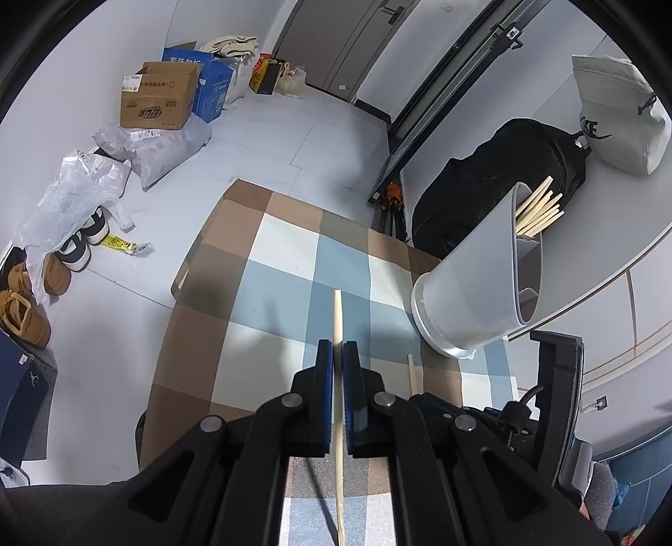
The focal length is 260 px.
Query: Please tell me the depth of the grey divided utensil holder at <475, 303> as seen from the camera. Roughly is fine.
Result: 208 mm
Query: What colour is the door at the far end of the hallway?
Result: The door is grey.
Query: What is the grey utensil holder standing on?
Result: It is standing on the table with the checked tablecloth.
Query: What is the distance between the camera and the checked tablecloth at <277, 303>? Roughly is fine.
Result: 215 mm
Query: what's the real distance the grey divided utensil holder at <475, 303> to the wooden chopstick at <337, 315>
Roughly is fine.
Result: 146 mm
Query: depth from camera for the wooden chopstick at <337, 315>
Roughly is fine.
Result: 131 mm
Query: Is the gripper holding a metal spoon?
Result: No, it's holding a wooden chopstick.
